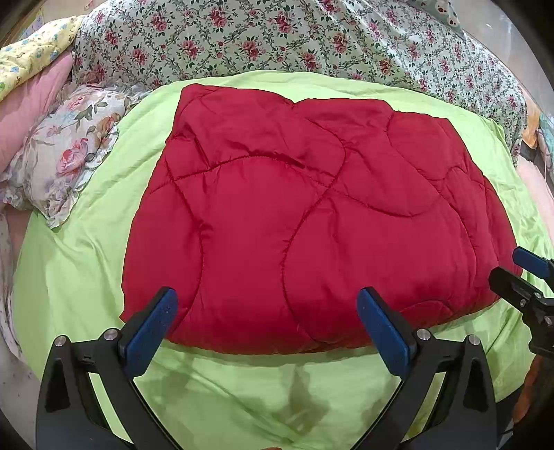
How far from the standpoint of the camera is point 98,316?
0.628 ft

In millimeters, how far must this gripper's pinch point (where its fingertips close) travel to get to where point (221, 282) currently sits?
33

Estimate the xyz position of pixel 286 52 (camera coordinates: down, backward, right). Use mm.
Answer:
(-413, -381, 42)

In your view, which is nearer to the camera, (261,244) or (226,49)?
(261,244)

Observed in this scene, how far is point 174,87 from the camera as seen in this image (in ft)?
1.288

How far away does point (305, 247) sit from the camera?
148 millimetres

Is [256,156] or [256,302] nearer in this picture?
[256,302]

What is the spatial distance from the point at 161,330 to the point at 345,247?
126 millimetres

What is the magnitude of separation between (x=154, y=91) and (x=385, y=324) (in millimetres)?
585

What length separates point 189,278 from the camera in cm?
14.1

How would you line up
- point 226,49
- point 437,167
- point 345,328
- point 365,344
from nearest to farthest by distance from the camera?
point 345,328, point 365,344, point 437,167, point 226,49

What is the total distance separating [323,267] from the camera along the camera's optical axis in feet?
0.457

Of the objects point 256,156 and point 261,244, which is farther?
point 256,156

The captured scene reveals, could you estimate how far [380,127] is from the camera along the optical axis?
0.217 m

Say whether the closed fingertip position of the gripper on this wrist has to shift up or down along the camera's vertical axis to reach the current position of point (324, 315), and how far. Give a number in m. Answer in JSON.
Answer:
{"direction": "down", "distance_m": 0.023}

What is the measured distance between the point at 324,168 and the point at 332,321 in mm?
129

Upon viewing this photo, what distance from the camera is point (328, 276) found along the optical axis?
0.447 ft

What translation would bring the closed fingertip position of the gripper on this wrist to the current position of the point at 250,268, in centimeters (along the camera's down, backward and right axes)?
(-0.7, -1.1, -1.2)

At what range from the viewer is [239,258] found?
145 millimetres

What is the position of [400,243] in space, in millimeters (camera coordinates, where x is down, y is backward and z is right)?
(12, -142, 101)

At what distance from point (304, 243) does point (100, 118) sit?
50.6 cm

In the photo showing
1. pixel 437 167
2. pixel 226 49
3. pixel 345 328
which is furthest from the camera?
pixel 226 49

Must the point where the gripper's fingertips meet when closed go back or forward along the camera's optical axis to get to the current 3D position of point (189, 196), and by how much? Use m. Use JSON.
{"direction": "forward", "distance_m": 0.039}

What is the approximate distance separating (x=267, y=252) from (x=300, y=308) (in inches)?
1.75

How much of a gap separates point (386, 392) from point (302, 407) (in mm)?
94

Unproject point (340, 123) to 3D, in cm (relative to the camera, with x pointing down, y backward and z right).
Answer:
(-12.4, -22.4, 8.6)

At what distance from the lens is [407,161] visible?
18.2 cm
